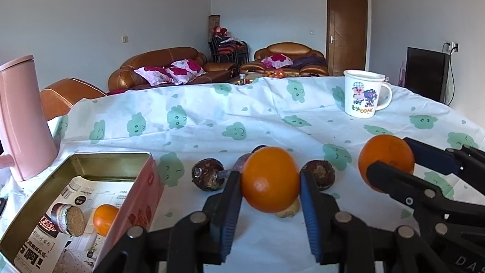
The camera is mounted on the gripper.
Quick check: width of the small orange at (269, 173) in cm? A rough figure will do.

Roughly 3 cm.

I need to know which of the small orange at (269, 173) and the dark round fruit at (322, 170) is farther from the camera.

The dark round fruit.

